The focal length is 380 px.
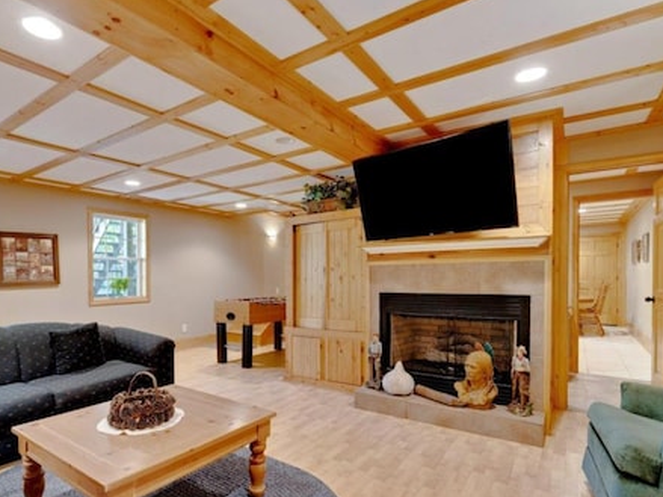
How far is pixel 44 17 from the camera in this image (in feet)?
5.72

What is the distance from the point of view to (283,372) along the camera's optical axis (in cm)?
486

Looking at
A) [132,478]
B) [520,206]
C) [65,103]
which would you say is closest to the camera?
[132,478]

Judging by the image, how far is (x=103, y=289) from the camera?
547cm

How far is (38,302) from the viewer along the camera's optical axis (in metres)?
4.67

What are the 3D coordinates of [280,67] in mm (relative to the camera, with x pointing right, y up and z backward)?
(-328, 1090, -2359)

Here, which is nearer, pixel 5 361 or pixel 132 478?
pixel 132 478

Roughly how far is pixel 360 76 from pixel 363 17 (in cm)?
54

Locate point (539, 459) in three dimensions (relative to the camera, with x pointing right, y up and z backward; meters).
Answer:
(1.40, -1.45, -2.66)

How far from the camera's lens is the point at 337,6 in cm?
188

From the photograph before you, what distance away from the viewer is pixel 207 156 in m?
3.80

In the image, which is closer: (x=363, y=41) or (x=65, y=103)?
(x=363, y=41)

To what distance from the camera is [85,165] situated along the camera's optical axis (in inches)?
156

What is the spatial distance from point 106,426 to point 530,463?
8.68ft

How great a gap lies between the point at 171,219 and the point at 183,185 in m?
1.68

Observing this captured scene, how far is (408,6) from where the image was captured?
190 cm

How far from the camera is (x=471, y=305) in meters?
3.50

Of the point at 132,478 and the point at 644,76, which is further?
the point at 644,76

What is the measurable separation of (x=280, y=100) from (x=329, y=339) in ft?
8.96

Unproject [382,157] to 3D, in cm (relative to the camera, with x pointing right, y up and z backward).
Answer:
(41, 77, -338)

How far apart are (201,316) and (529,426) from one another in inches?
214

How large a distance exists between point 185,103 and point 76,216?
3631 millimetres

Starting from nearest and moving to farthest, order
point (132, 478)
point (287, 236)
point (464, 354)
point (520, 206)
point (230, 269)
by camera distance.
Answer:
point (132, 478), point (520, 206), point (464, 354), point (287, 236), point (230, 269)
